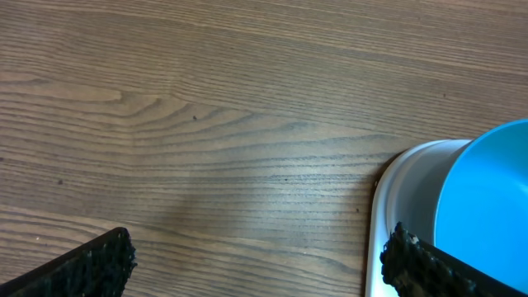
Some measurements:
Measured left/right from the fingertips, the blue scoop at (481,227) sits 173 millimeters to the right.
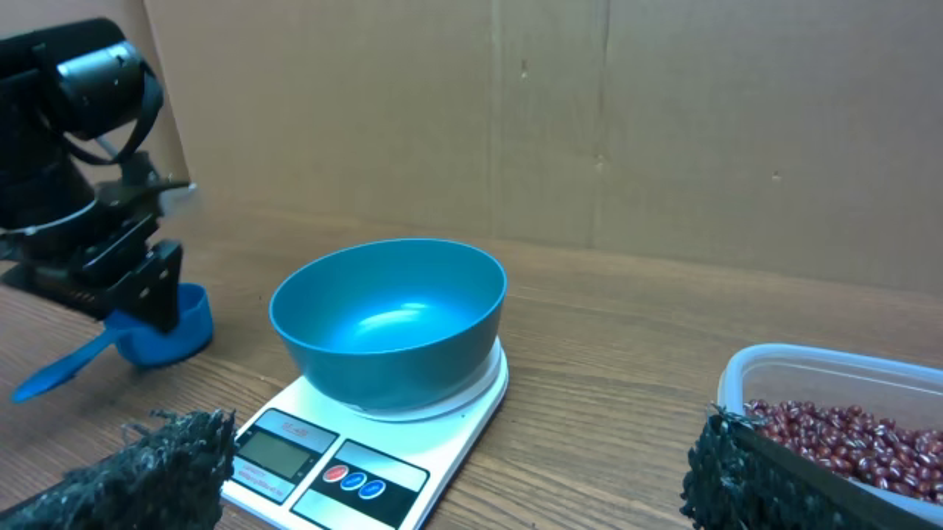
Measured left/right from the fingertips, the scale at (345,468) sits 78 millimeters to the left.
